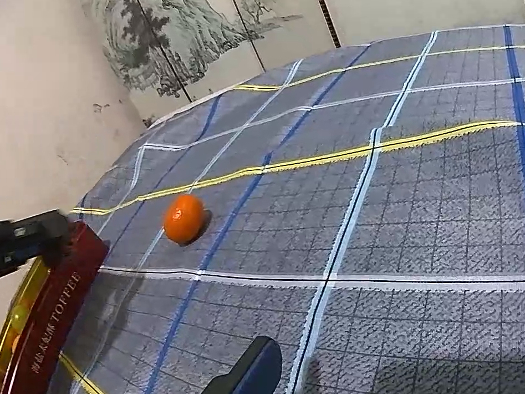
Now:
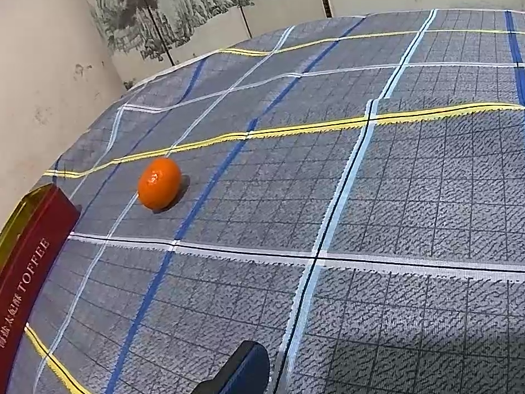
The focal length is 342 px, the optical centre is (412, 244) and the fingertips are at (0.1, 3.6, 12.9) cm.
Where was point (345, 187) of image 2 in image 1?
[353, 213]
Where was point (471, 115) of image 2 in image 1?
[467, 135]
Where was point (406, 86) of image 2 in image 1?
[409, 112]
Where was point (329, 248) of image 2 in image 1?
[339, 271]
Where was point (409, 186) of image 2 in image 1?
[412, 208]
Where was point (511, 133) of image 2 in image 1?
[505, 149]
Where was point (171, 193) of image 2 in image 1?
[195, 227]
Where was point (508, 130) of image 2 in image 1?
[502, 146]
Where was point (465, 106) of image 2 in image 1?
[462, 127]
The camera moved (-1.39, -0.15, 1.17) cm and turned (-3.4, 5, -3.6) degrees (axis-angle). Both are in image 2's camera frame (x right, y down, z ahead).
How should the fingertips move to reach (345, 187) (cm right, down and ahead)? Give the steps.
Same point in image 1: (353, 213)
Lens distortion: small
Corrected for the turn = (353, 213) rotated by (3.4, -5, 3.6) degrees = (324, 187)
Parallax in x = 324 - 345 = -21 px
Pixels from centre = 324 - 412 = -88 px
Depth = (focal length * move right - pixels from centre * move ahead) / parallax = (342 * (-1.39) - (-88) * 1.17) / (-21) = (-475.38 - (-102.96)) / (-21) = -372.42 / (-21) = 17.7 cm
Right of the camera = (x - centre x) * depth / focal length = (345 - 412) * 17.7 / 342 = -3.5 cm
Down from the camera = (y - centre y) * depth / focal length = (187 - 244) * 17.7 / 342 = -2.9 cm
Offset = (right, down, depth) - fingertips = (-3.5, -2.9, 17.7) - (0.1, 3.6, 12.9) = (-3.6, -6.5, 4.8) cm
Between the fingers? no
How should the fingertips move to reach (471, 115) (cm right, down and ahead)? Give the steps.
Same point in image 1: (467, 135)
Lens distortion: small
Corrected for the turn = (467, 135) rotated by (3.4, -5, 3.6) degrees = (445, 116)
Parallax in x = 445 - 471 = -26 px
Pixels from centre = 445 - 412 = 33 px
Depth = (focal length * move right - pixels from centre * move ahead) / parallax = (342 * (-1.39) - 33 * 1.17) / (-26) = (-475.38 - 38.61) / (-26) = -513.99 / (-26) = 19.8 cm
Right of the camera ≈ 3.6 cm
Down from the camera ≈ -7.9 cm
Offset = (right, down, depth) - fingertips = (3.6, -7.9, 19.8) - (0.1, 3.6, 12.9) = (3.5, -11.5, 6.9) cm
Between the fingers? no
